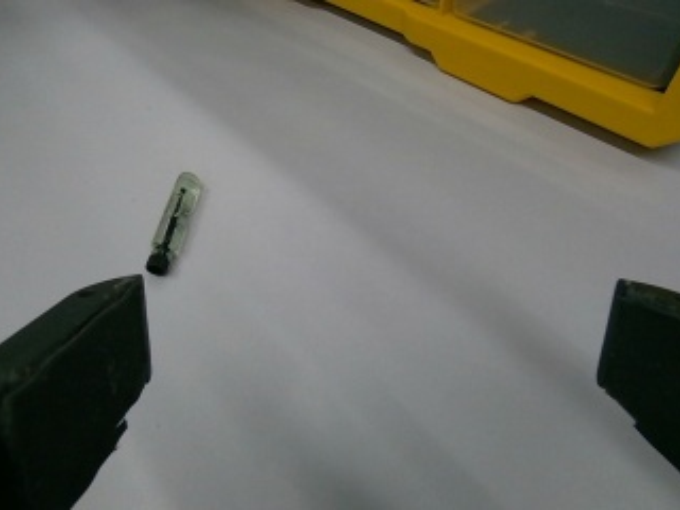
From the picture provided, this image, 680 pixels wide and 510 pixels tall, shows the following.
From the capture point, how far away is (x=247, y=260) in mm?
186

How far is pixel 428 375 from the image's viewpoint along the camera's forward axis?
0.501ft

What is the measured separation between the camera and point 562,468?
0.437 feet

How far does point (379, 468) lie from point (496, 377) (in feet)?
0.16

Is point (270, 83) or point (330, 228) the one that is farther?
point (270, 83)

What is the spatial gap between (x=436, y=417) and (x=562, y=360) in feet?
0.15

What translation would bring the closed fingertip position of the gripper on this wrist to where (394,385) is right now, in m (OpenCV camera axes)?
(0.012, 0.036, 0.038)

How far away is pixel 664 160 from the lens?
0.21 meters

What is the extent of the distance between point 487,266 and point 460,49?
13.3 cm

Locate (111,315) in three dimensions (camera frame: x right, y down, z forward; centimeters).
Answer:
(-3.8, 1.0, 7.6)

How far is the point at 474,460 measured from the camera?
0.14 m

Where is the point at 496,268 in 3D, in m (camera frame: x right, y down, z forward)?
(0.059, 0.005, 0.178)

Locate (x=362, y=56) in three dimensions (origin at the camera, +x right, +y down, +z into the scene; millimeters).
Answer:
(13, -120, 278)

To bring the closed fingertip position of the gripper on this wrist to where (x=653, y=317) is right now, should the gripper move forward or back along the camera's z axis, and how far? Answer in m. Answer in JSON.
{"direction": "back", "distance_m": 0.035}

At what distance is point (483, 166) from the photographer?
0.699 feet

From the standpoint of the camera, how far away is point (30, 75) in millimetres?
291

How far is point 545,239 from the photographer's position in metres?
0.18

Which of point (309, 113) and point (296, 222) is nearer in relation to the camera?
point (296, 222)

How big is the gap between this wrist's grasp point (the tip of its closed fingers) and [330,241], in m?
0.08

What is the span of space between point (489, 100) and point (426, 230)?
0.10 meters

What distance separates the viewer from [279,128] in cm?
23.9

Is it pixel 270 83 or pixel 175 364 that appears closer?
pixel 175 364

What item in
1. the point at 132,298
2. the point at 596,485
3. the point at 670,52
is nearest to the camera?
the point at 132,298

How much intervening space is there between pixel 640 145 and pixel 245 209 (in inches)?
7.28

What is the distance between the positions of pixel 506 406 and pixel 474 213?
3.24 inches

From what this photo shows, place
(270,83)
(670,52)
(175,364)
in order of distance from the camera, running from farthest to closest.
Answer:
(270,83), (670,52), (175,364)

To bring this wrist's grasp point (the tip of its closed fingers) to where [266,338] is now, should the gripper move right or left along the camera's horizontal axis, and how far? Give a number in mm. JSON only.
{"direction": "left", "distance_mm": 32}
